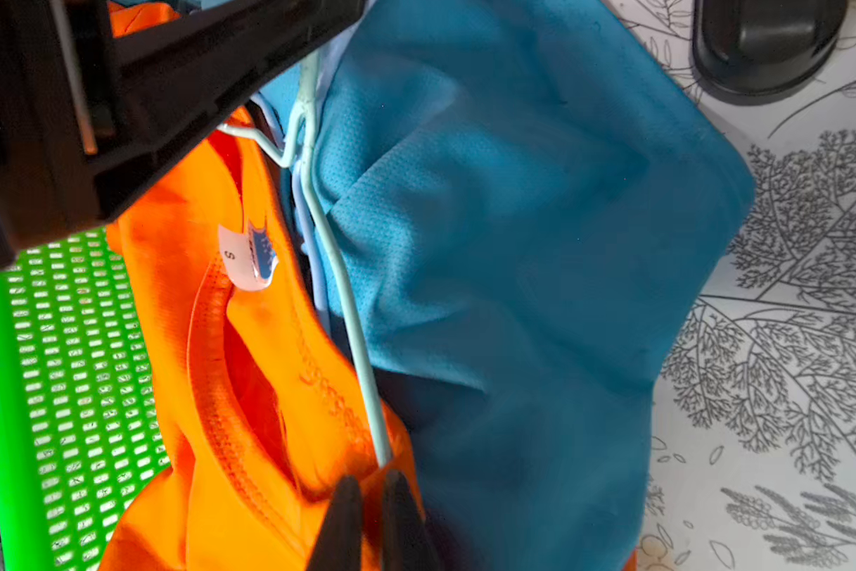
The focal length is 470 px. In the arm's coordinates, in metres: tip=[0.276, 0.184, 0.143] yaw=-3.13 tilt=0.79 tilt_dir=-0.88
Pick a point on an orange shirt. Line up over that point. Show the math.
Orange shirt: pixel (239, 536)
Where the gripper would land: (410, 471)
Offset right in the image ≈ -0.073 m
Offset up in the image ≈ -0.038 m
Image right, in the arm's axes = (cos(yaw), sin(yaw)) = (cos(-3.13), sin(-3.13)) = (-1.000, -0.012)
Image up, in the arm's axes = (-sin(yaw), cos(yaw)) = (0.012, -1.000)
Move = offset right × image right + offset up × image up = -0.073 × (-1.000, -0.012) + (-0.038) × (0.012, -1.000) = (0.073, 0.039) m
Goal = tip + move = (0.276, 0.184) + (0.073, 0.039) = (0.349, 0.223) m
Distance to move = √(0.073² + 0.039²) = 0.083 m
Already lined up (within 0.02 m)? 0.083 ≥ 0.02, so no
